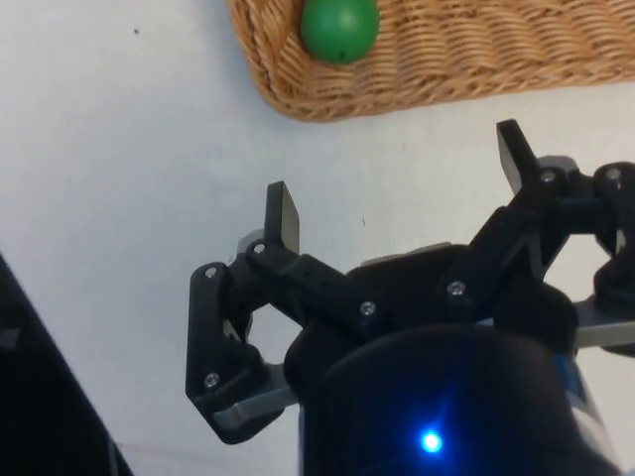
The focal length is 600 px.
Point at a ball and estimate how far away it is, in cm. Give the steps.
Location: (338, 27)
Opposite edges: (300, 32), (377, 32)
Apparent size = 377 - 300 = 77 px
True size: about 4.4 cm
Depth = focal length * true size / apparent size = 600 * 4.4 / 77 = 34.3 cm
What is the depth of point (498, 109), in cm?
40.6
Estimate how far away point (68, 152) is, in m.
0.430
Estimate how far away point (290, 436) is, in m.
0.622
